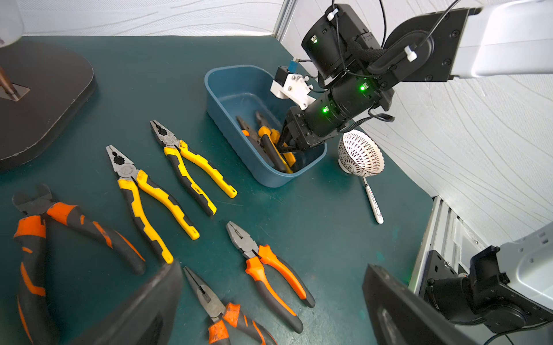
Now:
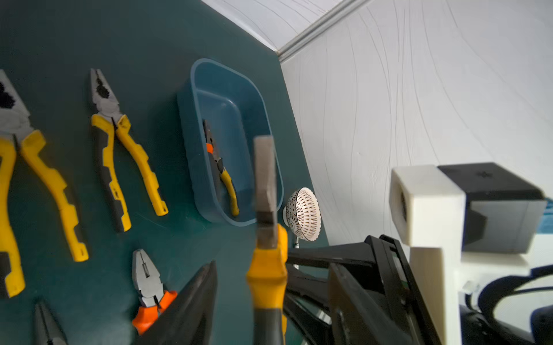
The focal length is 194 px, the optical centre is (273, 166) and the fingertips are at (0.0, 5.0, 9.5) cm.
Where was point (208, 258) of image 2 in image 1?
[284, 216]
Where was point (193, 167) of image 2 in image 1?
[241, 153]
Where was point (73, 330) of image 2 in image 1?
[210, 281]
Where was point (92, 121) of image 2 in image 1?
[165, 152]
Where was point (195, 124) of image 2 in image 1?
[229, 122]
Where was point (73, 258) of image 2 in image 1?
[191, 237]
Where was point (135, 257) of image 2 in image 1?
[228, 227]
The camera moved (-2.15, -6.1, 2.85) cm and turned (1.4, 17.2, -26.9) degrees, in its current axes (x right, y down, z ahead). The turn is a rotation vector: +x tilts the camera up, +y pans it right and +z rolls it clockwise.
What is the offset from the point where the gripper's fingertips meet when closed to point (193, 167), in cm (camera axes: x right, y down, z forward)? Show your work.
Match in image 1: (241, 153)
Lens distortion: small
Corrected for the turn = (241, 153) rotated by (-1.4, -17.2, 26.9) degrees = (188, 128)
Shift in y = 128 - 167 = -39 px
Pixels from centre = 128 - 166 = -38 px
Depth = (focal length * move down - pixels from centre * move ahead) / shift = (194 * (-6.1) - (-38) * 2.85) / (-39) = (-1183.4 - (-108.3)) / (-39) = -1075.1 / (-39) = 27.6 cm
Right of the camera = (x - centre x) * depth / focal length = (193 - 273) * 27.6 / 194 = -11.4 cm
Down from the camera = (y - centre y) * depth / focal length = (167 - 166) * 27.6 / 194 = 0.1 cm
Offset = (right, down, depth) - fingertips = (-11.4, 0.1, 27.6) - (0.0, 5.0, 9.5) = (-11.4, -4.9, 18.1) cm
Would the fingertips close on that exact spot? no
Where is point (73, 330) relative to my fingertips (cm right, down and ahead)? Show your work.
Match in image 1: (210, 281)
Lens distortion: small
Corrected for the turn = (210, 281) rotated by (-1.4, -17.2, 26.9) degrees = (75, 247)
Shift in y = 247 - 330 = -83 px
Pixels from centre = 247 - 166 = 81 px
Depth = (focal length * move down - pixels from centre * move ahead) / shift = (194 * (-6.1) - 81 * 2.85) / (-83) = (-1183.4 - 230.85) / (-83) = -1414.25 / (-83) = 17.0 cm
Right of the camera ≈ -17.6 cm
Down from the camera ≈ 13.5 cm
Offset = (right, down, depth) - fingertips = (-17.6, 13.5, 17.0) - (0.0, 5.0, 9.5) = (-17.6, 8.5, 7.5) cm
Would the fingertips close on that exact spot? no
